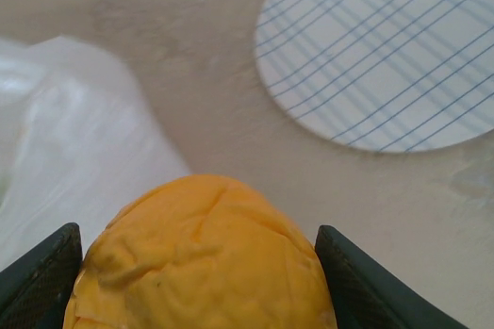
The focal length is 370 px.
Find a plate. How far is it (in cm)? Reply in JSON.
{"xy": [385, 37], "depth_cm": 35.2}
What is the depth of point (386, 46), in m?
0.35
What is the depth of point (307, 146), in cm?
34.4
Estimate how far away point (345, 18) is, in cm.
37.4
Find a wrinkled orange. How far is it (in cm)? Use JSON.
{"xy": [201, 268], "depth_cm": 7.4}
